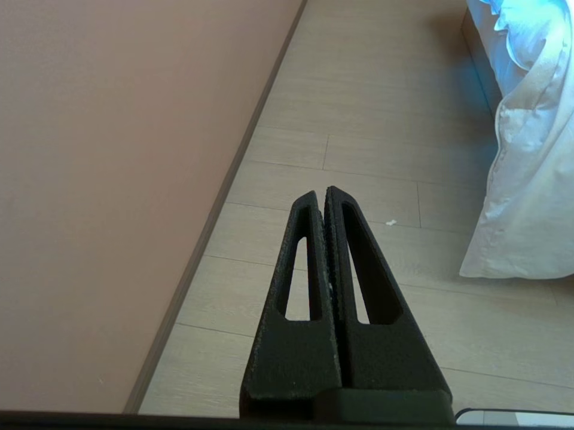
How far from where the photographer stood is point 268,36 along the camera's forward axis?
4.738 ft

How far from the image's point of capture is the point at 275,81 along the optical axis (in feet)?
5.415

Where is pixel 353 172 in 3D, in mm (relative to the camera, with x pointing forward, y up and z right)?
(1251, 136, 211)

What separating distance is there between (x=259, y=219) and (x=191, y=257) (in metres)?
0.236

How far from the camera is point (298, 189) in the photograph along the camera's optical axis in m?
1.188

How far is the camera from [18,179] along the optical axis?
400 millimetres

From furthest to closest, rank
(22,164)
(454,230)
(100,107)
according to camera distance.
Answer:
(454,230)
(100,107)
(22,164)

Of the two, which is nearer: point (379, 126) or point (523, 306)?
point (523, 306)

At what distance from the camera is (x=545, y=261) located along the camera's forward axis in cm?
76.9

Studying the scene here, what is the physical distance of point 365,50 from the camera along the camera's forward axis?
1889 mm

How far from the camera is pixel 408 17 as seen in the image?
2.200m

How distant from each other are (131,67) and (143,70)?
33mm

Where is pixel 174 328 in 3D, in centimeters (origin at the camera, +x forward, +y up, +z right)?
(86.6, -25.3, -24.9)

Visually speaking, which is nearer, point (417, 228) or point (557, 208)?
point (557, 208)

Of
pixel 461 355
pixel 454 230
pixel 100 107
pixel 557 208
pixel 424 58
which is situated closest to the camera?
pixel 100 107

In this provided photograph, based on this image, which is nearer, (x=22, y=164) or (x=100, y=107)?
(x=22, y=164)

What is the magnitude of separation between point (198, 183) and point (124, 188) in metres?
0.323

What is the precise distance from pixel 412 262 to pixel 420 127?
2.103 feet

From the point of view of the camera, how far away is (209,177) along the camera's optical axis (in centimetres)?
99.9

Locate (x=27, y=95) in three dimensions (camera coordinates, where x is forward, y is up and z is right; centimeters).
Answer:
(39.9, 12.1, -26.4)

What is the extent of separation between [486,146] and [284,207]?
769 mm

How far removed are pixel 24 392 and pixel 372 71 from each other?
1688 mm

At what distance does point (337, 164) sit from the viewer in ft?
4.178
